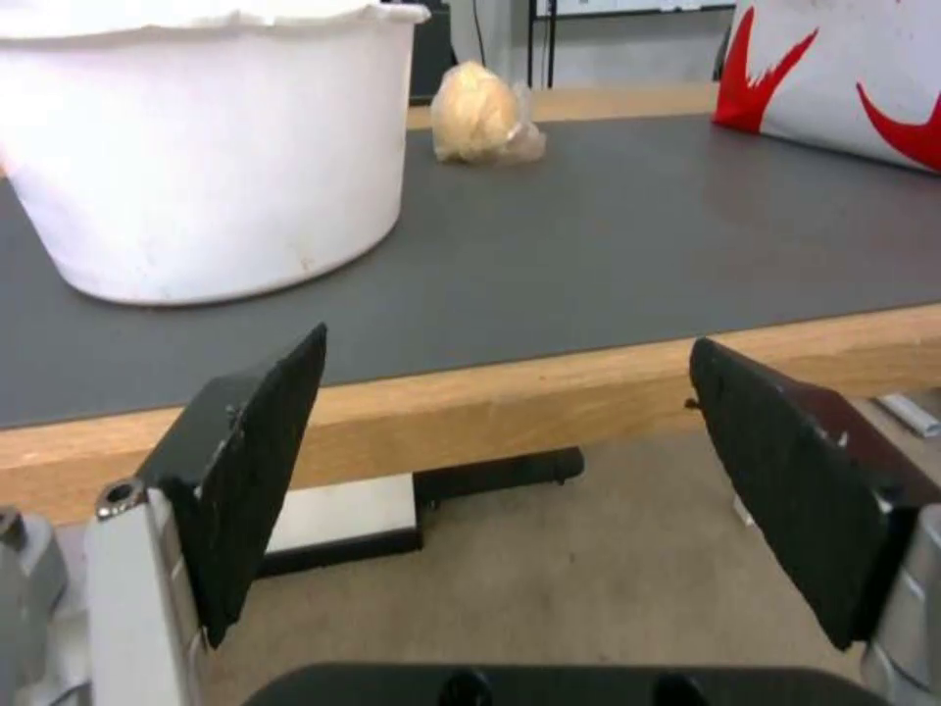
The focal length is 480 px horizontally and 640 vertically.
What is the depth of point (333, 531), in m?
1.10
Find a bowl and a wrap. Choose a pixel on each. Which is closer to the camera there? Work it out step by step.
Bowl: at (196, 147), depth ≈ 19.9 cm
Wrap: at (481, 113), depth ≈ 38.8 cm
Compare the depths: 19.9 < 38.8
Closer: bowl
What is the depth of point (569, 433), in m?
0.21
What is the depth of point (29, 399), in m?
0.19
